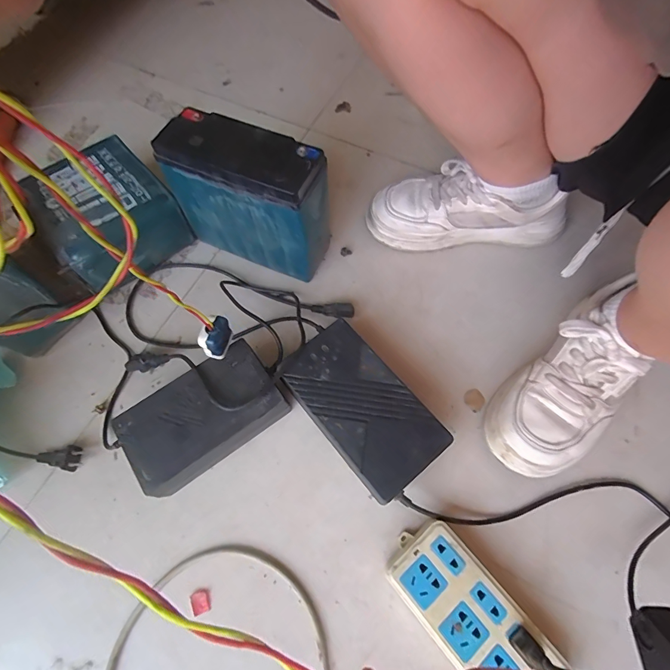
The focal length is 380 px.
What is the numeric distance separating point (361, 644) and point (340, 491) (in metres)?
0.138

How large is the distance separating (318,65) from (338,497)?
70.6 centimetres

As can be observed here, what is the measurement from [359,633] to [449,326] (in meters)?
0.350

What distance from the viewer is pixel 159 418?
15.81 inches

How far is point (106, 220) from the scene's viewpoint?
1.489ft

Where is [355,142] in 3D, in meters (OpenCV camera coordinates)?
(0.033, -0.317, 0.627)

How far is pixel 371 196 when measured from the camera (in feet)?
1.880

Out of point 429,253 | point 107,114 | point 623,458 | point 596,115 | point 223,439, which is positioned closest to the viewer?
point 596,115

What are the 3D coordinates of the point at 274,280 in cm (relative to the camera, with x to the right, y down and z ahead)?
(-8.3, -7.5, 52.4)

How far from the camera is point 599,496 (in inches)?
16.07

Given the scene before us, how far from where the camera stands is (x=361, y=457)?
38.1 centimetres

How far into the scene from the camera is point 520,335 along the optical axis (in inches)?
19.12

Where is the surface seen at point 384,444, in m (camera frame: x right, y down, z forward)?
(0.050, 0.111, 0.386)

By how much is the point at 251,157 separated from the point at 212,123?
0.219ft

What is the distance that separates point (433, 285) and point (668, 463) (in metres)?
0.332

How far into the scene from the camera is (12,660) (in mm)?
364

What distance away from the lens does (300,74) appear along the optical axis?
67.6cm

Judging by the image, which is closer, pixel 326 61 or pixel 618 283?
pixel 618 283

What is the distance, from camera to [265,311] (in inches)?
20.26

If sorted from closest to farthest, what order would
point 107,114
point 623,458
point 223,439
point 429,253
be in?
point 223,439 → point 623,458 → point 429,253 → point 107,114

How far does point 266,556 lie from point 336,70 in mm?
753

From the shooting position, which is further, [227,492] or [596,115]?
[227,492]

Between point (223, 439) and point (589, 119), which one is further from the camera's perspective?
point (223, 439)
